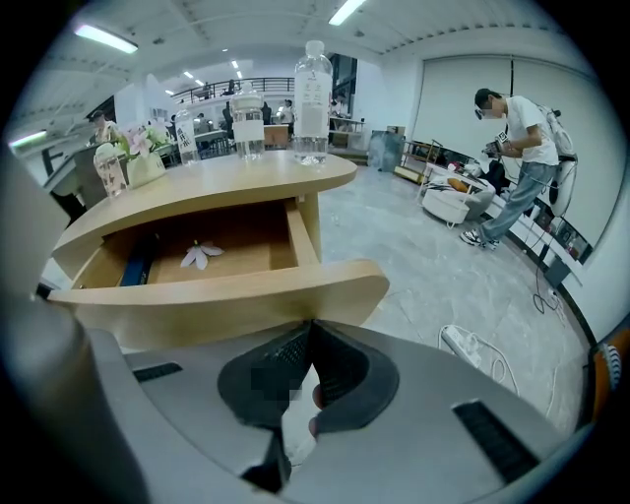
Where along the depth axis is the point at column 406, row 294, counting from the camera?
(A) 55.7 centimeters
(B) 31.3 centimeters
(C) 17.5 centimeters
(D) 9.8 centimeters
A
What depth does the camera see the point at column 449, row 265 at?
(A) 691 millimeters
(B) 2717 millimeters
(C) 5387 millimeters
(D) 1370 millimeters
A
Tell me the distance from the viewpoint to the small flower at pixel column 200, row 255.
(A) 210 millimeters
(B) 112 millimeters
A
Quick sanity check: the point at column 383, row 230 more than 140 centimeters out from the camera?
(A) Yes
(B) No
B
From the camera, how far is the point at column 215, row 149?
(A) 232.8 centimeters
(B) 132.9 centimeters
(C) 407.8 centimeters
A
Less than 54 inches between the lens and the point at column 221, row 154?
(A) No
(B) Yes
A
